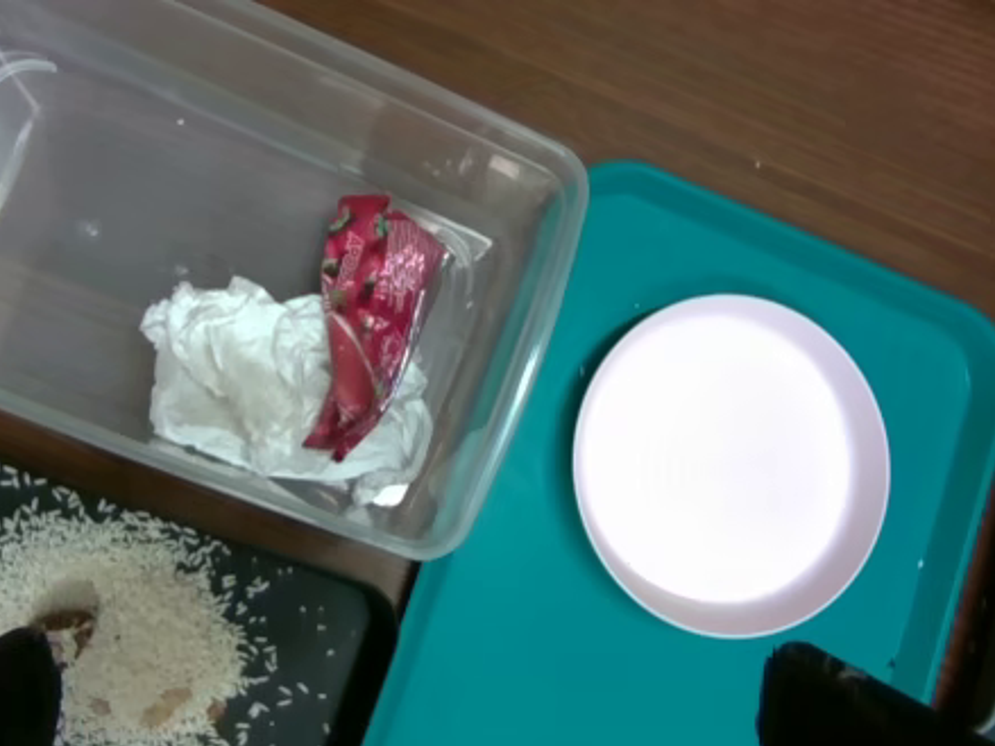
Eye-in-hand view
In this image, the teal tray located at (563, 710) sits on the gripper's right.
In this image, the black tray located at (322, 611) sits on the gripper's left.
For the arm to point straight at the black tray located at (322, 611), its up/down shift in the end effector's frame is 190 mm down.
